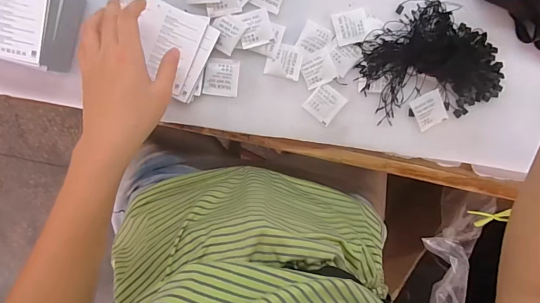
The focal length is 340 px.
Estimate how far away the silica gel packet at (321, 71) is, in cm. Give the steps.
Edge pixels: (301, 75), (333, 61)
Real size ≈ 4.0 cm
Size in pixels = √((333 − 301)² + (75 − 61)²) = 35 px
Distance from the camera = focal length × real size / size in pixels = 340 × 4.0 / 35 = 38.9 cm
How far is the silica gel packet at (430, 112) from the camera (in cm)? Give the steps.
Edge pixels: (422, 94), (436, 124)
Real size ≈ 4.1 cm
Size in pixels = √((436 − 422)² + (124 − 94)²) = 33 px
Distance from the camera = focal length × real size / size in pixels = 340 × 4.1 / 33 = 42.2 cm
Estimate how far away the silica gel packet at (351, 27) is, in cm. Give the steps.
Edge pixels: (332, 25), (366, 17)
Real size ≈ 4.2 cm
Size in pixels = √((366 − 332)² + (25 − 17)²) = 35 px
Distance from the camera = focal length × real size / size in pixels = 340 × 4.2 / 35 = 40.8 cm
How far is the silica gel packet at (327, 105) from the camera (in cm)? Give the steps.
Edge pixels: (335, 89), (313, 116)
Real size ≈ 4.2 cm
Size in pixels = √((335 − 313)² + (116 − 89)²) = 35 px
Distance from the camera = focal length × real size / size in pixels = 340 × 4.2 / 35 = 40.8 cm
